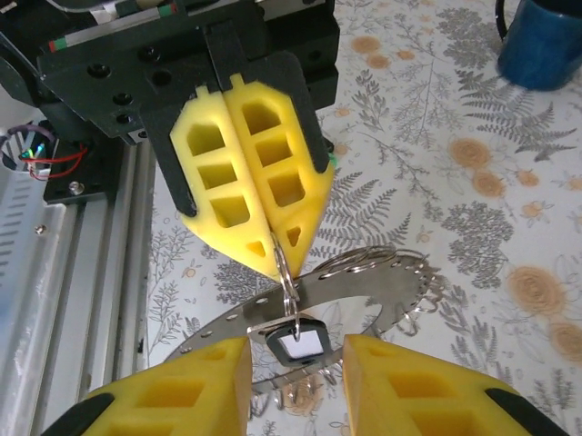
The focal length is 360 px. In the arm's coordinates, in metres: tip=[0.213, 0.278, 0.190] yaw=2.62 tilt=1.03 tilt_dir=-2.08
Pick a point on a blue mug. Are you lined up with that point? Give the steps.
Blue mug: pixel (540, 58)
Going straight down, the gripper lands at: (303, 416)
Gap right in the picture ≈ 0.260 m
Gap up in the picture ≈ 0.321 m
Picture right, in the arm's axes = (cos(yaw), sin(yaw)) = (cos(2.62), sin(2.62)) = (-0.867, 0.498)
Picture up, in the arm's axes = (-sin(yaw), cos(yaw)) = (-0.498, -0.867)
Move = gap right × picture right + gap up × picture up = 0.260 × (-0.867, 0.498) + 0.321 × (-0.498, -0.867) = (-0.385, -0.149) m
Goal = tip + move = (0.213, 0.278) + (-0.385, -0.149) = (-0.172, 0.129) m
Distance to move = √((-0.385)² + (-0.149)²) = 0.413 m
Lined up (within 0.02 m)? 0.413 ≥ 0.02, so no
